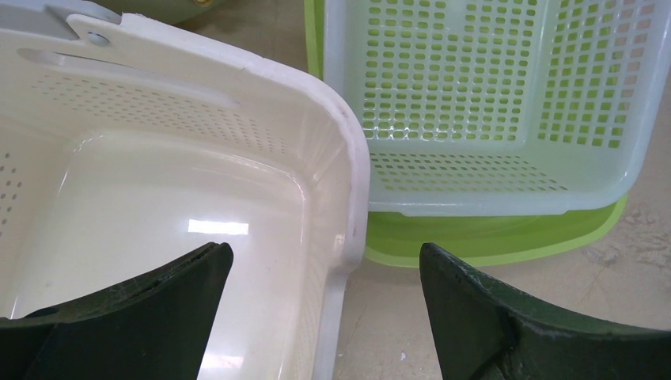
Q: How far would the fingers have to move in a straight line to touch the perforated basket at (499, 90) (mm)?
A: 293 mm
